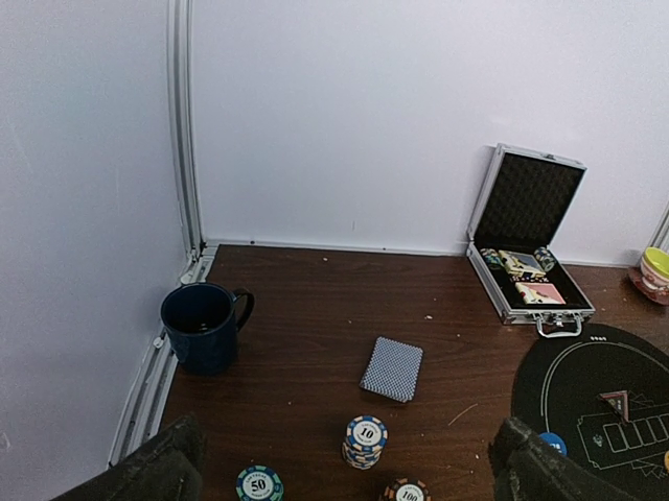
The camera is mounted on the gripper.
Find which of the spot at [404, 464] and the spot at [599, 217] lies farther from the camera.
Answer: The spot at [599, 217].
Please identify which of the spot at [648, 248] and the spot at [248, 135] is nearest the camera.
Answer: The spot at [248, 135].
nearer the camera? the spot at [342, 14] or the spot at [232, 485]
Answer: The spot at [232, 485].
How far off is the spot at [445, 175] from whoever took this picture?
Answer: 62.4cm.
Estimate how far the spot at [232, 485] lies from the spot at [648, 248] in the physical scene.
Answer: 103.2cm.
